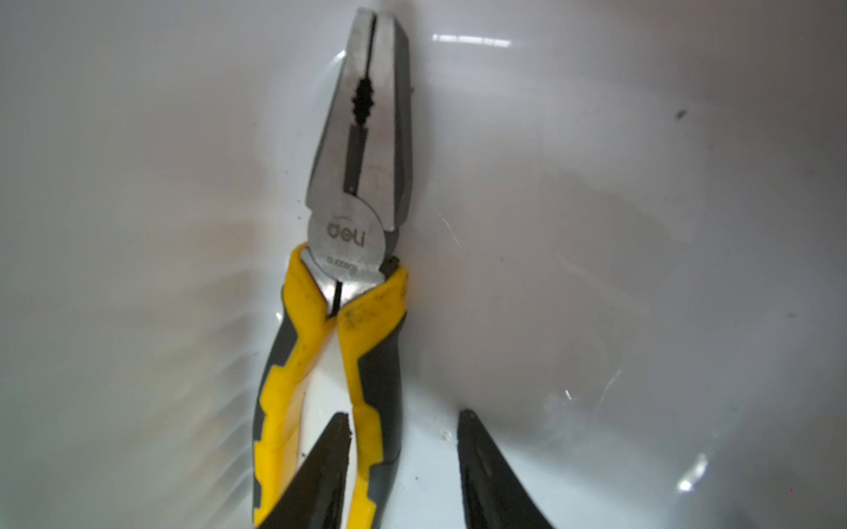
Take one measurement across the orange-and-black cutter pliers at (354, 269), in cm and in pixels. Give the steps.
Real span ≈ 3.0 cm
Endpoints: (288, 267), (406, 271)
Apparent span = sqrt((406 - 288)^2 + (271 - 267)^2) = 118 px
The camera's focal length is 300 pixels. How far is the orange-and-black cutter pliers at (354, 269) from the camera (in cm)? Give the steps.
Depth = focal length * real span / apparent span = 300 * 3.0 / 118 = 7.6 cm
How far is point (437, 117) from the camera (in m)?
0.069
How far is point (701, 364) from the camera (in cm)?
7.1
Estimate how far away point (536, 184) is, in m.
0.068
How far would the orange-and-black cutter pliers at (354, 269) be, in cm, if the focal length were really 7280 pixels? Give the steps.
Depth = focal length * real span / apparent span = 7280 * 3.0 / 118 = 185.1 cm
